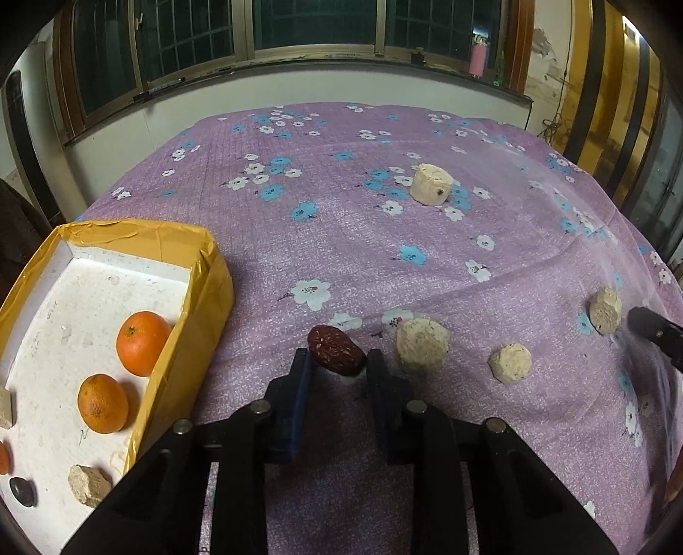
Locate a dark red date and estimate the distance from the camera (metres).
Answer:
(336,351), 0.114 metres

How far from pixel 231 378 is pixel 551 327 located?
0.643 ft

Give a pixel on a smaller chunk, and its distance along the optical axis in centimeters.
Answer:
(511, 363), 10.7 centimeters

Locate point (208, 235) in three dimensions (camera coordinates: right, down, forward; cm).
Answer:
(-6.9, -2.2, 12.4)

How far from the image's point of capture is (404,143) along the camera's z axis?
1.058 ft

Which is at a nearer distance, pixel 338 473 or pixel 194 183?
pixel 338 473

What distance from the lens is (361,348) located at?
0.126m

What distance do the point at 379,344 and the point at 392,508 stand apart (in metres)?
0.080

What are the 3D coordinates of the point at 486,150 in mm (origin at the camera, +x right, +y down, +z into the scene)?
(219, -194, 323)

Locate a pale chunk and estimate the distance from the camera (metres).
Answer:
(422, 345), 0.115 metres

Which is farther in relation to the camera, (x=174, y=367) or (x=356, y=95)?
(x=356, y=95)

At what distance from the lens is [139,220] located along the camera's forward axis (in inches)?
5.35

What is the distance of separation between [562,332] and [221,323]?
21.4 centimetres

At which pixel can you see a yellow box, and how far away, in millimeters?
(213, 290), 116 millimeters

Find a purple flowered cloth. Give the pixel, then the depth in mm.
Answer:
(341,239), 181 mm

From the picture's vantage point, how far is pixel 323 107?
442 millimetres

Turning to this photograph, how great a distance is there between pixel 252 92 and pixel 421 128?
929mm

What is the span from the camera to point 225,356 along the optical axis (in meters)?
0.122

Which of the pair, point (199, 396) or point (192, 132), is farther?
point (192, 132)

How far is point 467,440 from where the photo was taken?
6.3 cm

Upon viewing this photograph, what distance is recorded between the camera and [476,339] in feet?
0.425

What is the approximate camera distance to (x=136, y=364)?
94 millimetres

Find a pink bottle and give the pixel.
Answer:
[476,61]
